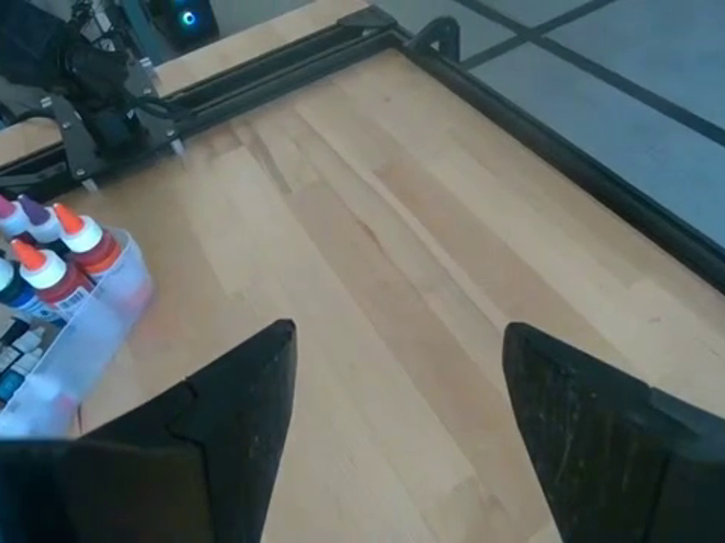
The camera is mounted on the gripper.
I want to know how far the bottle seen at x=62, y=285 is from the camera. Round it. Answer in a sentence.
That's 37 cm.
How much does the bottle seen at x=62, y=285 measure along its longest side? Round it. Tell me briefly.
close to 6 cm
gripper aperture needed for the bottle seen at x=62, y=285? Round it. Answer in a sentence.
I'd say 3 cm.
